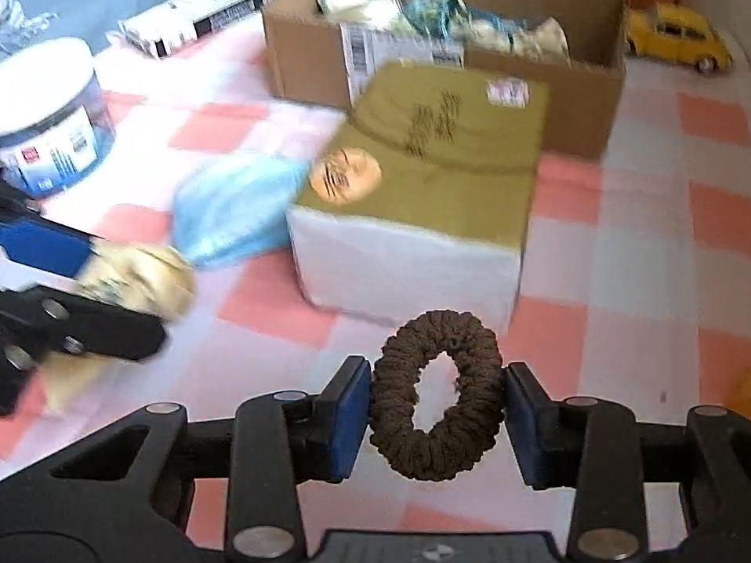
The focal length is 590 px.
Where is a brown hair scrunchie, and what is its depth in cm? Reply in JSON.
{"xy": [433, 455], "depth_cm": 12.4}
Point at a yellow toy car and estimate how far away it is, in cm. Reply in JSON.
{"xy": [664, 31], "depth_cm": 43.9}
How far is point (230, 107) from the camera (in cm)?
38.9
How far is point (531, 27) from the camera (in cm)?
42.6
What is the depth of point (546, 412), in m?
0.106
